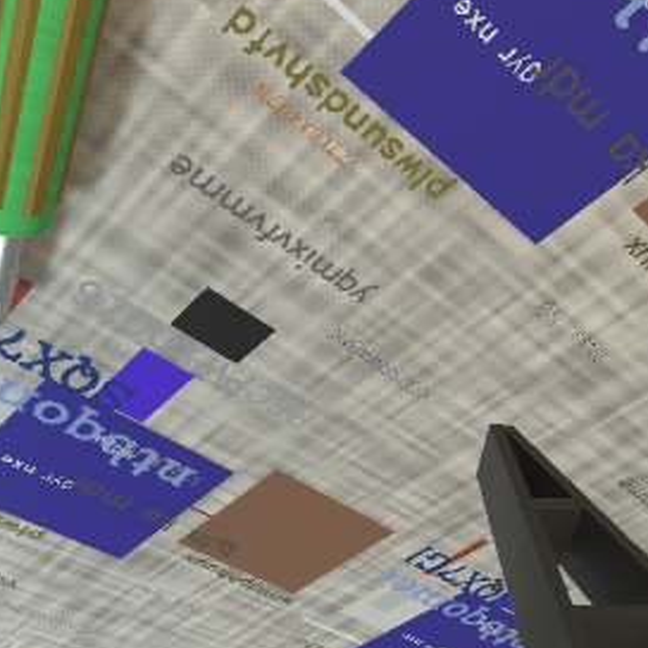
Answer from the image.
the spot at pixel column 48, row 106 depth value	0.153 m
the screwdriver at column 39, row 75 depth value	0.148 m
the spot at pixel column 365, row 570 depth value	0.322 m
